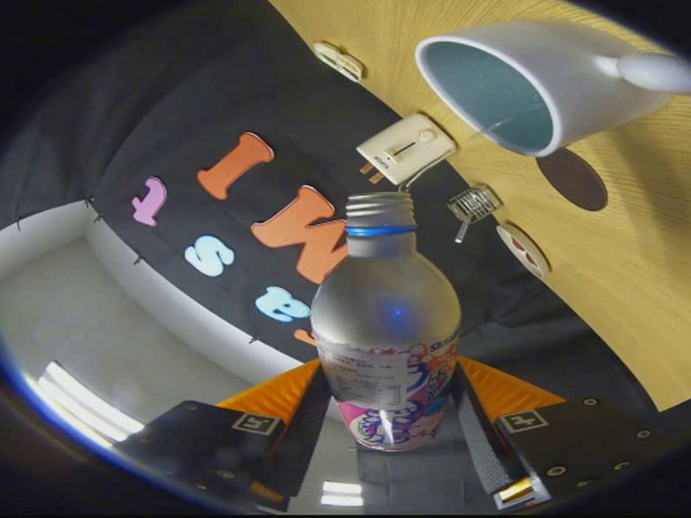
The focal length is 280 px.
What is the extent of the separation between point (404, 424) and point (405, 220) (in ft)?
0.338

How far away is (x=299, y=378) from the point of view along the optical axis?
4.64 inches

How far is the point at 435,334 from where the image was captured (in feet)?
0.310

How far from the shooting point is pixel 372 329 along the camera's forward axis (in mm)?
94

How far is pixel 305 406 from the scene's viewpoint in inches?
3.98

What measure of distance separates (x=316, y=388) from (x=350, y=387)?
21 mm

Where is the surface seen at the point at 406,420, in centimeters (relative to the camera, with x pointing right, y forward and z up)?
(2.5, 10.6, -8.4)

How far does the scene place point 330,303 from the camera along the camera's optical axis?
103mm

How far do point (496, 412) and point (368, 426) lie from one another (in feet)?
0.206

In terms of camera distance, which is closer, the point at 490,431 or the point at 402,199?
the point at 490,431

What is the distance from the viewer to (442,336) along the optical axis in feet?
0.316

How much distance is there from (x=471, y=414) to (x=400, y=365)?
0.038 meters

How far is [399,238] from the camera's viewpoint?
0.101m

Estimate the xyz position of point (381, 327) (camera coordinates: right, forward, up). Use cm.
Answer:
(1.2, 9.3, -2.7)

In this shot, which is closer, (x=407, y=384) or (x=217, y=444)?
(x=217, y=444)

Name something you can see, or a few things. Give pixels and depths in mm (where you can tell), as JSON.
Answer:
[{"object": "bottle", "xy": [385, 347], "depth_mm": 93}, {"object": "cup", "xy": [513, 86]}, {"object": "table", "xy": [686, 268]}]

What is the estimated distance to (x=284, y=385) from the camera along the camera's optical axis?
11.1cm
